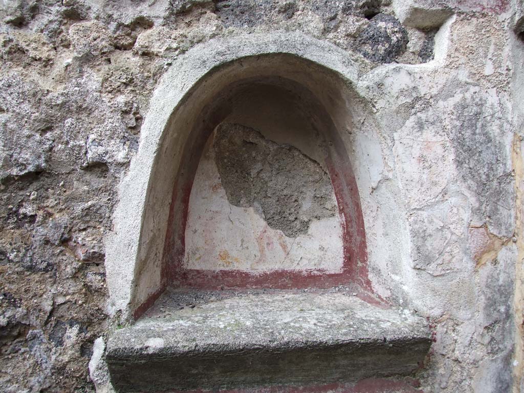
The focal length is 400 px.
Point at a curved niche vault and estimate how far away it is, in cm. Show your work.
Position in the image: (242, 178)
Endpoints: (135, 317), (339, 52)
Apparent size = √((339 − 135)² + (317 − 52)²) = 334 px
Actual size ≈ 65.2 cm
Distance from the camera = focal length × actual size ÷ apparent size = 400 × 65.2 ÷ 334 = 78.1 cm
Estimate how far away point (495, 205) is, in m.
0.61
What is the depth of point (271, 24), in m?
0.65
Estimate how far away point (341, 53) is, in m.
0.65
